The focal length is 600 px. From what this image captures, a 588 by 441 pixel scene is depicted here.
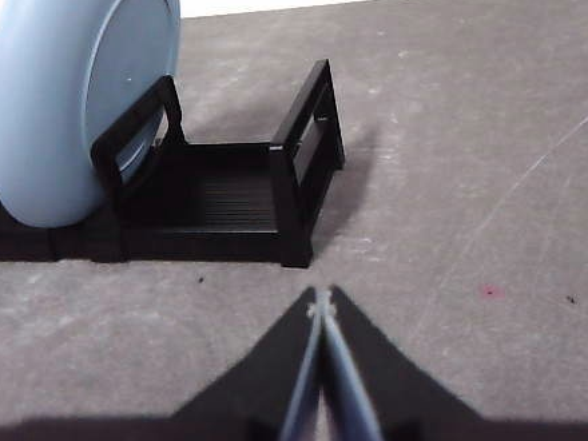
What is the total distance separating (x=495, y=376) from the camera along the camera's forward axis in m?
0.261

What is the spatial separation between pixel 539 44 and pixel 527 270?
0.317m

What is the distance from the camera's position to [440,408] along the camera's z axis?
0.271 feet

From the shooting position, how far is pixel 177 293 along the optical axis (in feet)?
1.139

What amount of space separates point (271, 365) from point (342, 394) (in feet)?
0.047

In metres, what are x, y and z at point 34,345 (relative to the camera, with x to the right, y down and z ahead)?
(-0.137, 0.066, 0.333)

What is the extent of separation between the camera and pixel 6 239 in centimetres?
39.6

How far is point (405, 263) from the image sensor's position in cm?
33.1

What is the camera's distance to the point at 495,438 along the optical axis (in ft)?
0.184

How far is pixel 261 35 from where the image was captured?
2.316ft

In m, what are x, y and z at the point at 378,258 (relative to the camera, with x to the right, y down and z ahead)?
(0.048, 0.021, 0.339)

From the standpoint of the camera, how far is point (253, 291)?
1.104 feet

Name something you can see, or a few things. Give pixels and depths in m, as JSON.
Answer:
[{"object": "blue plate", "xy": [79, 54], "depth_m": 0.296}]

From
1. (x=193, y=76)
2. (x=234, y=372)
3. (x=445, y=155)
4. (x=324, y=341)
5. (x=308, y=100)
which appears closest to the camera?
(x=234, y=372)

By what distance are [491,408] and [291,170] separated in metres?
0.148

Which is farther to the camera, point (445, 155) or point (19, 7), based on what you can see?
point (445, 155)

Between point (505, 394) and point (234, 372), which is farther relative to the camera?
point (505, 394)

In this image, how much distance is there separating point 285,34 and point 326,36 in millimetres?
59
